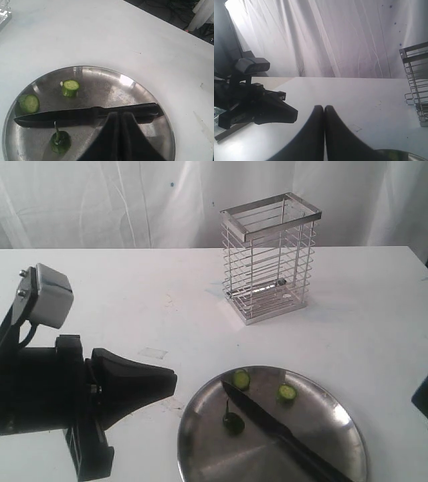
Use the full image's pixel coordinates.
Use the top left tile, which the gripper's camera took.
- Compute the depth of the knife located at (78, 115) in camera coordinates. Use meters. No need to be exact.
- The depth is 0.37 meters.
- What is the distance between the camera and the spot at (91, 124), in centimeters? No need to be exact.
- About 36 centimeters from the camera.
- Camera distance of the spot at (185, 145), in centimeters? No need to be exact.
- Around 37 centimeters.
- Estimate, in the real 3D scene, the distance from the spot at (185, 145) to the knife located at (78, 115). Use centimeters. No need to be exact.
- Estimated: 19 centimeters.
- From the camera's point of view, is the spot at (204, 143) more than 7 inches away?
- Yes.
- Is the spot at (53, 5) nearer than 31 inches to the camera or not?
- Yes.
